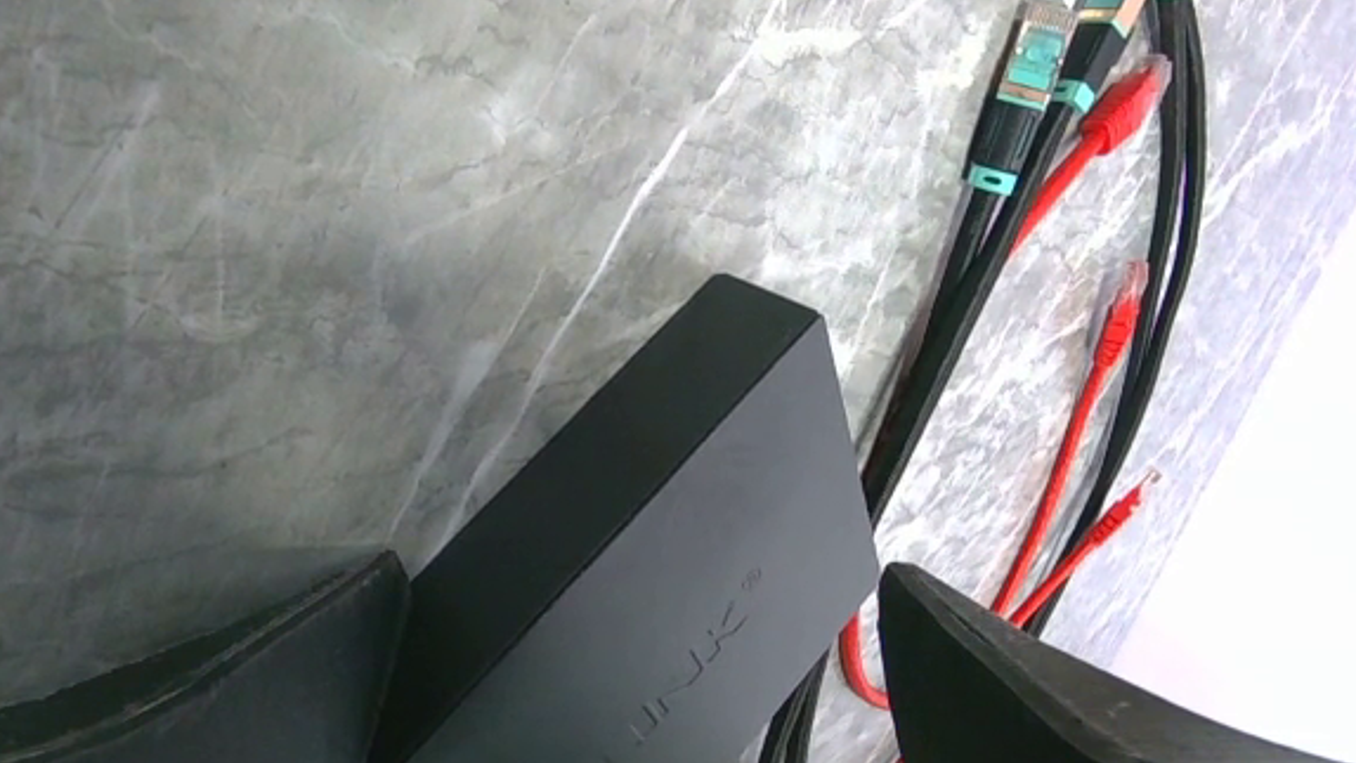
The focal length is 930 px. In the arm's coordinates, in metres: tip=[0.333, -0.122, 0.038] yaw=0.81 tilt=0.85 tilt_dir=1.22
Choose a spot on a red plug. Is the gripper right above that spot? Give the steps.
Red plug: pixel (1128, 105)
Spot straight below the gripper: (609, 563)
Gap right in the image ≈ 0.220 m
Gap up in the image ≈ 0.040 m
Image right, in the arm's axes = (cos(yaw), sin(yaw)) = (cos(0.81), sin(0.81)) = (0.689, 0.724)
Image up, in the arm's axes = (-sin(yaw), cos(yaw)) = (-0.724, 0.689)
Move = gap right × image right + gap up × image up = 0.220 × (0.689, 0.724) + 0.040 × (-0.724, 0.689) = (0.123, 0.187) m
New position = tip + move = (0.333, -0.122) + (0.123, 0.187) = (0.456, 0.065) m
Distance to move = √(0.123² + 0.187²) = 0.224 m
Lined up (within 0.02 m)? 0.224 ≥ 0.02, so no
